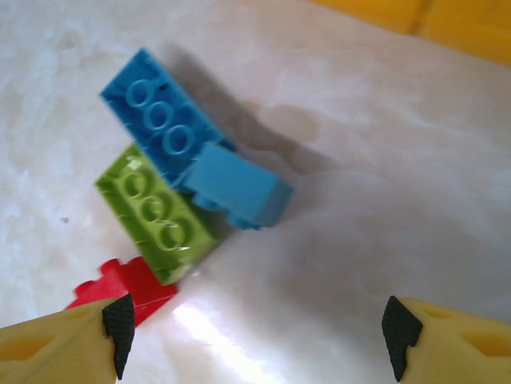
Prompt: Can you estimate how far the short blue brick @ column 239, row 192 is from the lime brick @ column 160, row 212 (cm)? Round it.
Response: 5 cm.

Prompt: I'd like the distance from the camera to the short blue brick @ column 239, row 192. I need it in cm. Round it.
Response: 11 cm.

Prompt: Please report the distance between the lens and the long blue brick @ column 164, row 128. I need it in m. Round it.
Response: 0.14 m.

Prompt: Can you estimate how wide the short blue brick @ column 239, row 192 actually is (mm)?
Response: 20 mm.

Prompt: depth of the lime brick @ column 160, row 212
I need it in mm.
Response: 144 mm.

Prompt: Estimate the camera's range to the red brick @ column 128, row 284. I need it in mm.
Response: 127 mm.

